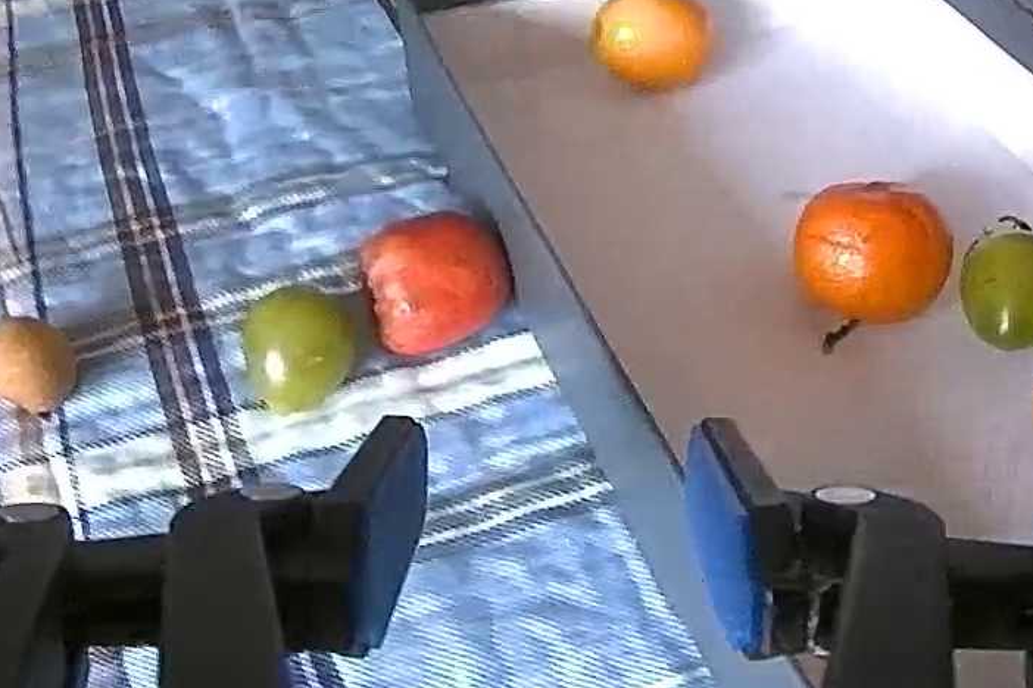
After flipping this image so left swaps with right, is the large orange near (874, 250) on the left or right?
left
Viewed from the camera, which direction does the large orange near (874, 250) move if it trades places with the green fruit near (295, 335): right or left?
left
